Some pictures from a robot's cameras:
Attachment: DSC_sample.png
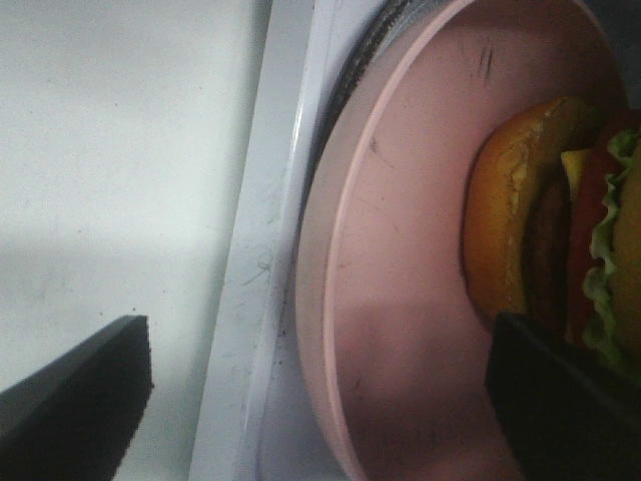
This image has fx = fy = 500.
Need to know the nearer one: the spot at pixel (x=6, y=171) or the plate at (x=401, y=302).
It's the spot at pixel (x=6, y=171).
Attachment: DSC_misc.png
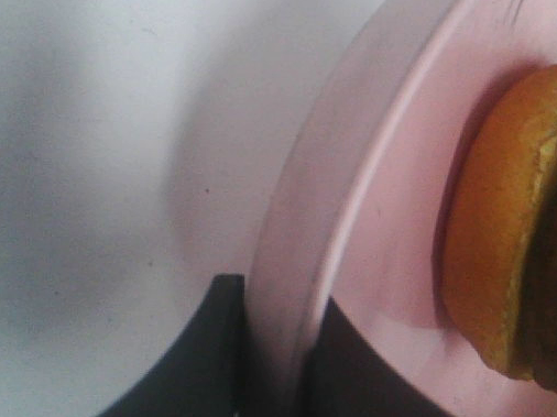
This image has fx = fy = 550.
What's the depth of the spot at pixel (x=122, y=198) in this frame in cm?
It's 15.2cm away.
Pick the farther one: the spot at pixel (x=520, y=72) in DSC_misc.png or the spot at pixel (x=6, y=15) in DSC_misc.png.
The spot at pixel (x=520, y=72) in DSC_misc.png, by depth.
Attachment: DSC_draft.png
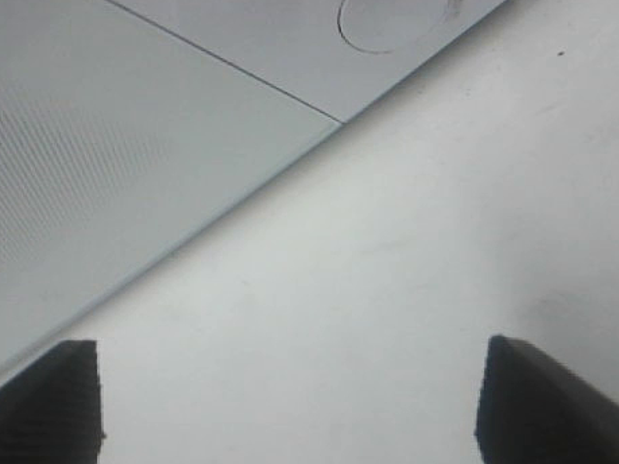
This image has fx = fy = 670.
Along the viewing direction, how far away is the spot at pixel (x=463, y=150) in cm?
Estimated at 22.9cm.
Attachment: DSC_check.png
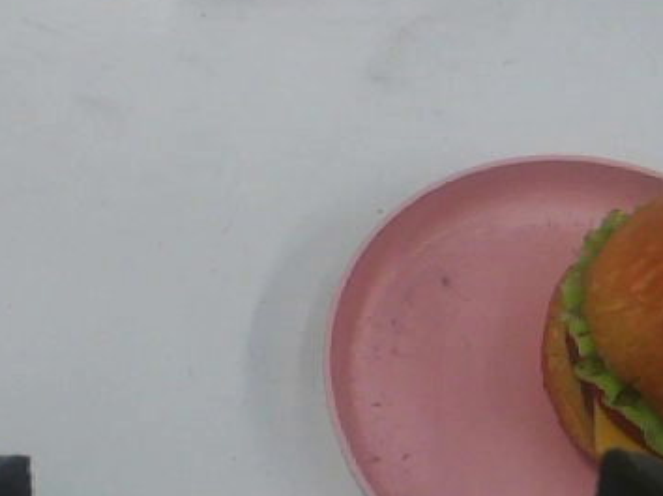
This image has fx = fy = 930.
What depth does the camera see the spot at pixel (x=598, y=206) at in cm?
Roughly 42.4cm from the viewpoint.
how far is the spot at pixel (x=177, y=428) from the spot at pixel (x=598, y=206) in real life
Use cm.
Best guess: 20.9cm.
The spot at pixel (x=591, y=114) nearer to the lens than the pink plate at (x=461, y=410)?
No.
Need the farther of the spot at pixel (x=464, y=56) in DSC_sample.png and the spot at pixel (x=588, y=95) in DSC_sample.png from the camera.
Farther: the spot at pixel (x=588, y=95) in DSC_sample.png
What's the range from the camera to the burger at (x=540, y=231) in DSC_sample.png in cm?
About 18.2cm from the camera.
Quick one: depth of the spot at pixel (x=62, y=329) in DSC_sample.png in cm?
It's about 16.7cm away.
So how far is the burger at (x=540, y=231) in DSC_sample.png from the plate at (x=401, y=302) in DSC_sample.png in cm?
~5.6cm
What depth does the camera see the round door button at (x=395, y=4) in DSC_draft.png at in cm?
The depth is 21.3cm.
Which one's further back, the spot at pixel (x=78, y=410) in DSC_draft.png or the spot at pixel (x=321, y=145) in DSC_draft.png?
The farther one is the spot at pixel (x=321, y=145) in DSC_draft.png.
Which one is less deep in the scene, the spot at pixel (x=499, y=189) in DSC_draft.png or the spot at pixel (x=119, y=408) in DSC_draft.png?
The spot at pixel (x=499, y=189) in DSC_draft.png, by the look of it.
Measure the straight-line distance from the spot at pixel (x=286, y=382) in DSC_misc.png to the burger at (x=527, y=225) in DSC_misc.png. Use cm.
8.7cm or so.
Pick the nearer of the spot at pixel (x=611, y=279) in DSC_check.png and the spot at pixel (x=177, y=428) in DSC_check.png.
The spot at pixel (x=611, y=279) in DSC_check.png, I think.
